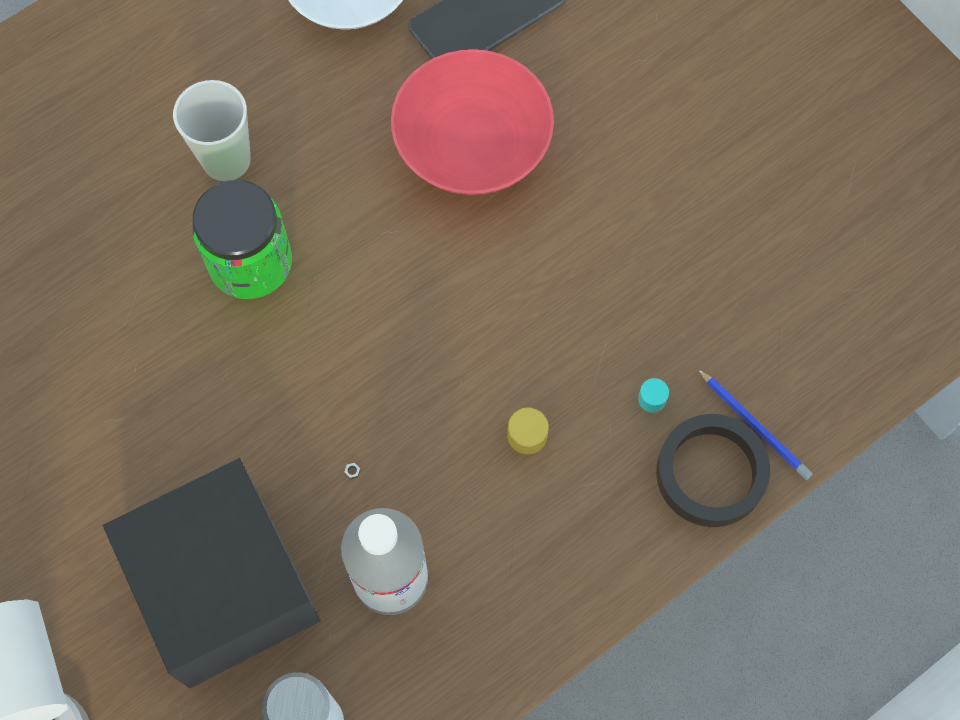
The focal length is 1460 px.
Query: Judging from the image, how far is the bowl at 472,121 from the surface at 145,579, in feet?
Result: 1.8
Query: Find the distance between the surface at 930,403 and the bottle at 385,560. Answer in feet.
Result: 3.6
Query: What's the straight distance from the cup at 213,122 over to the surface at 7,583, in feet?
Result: 1.6
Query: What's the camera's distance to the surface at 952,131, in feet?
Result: 4.8
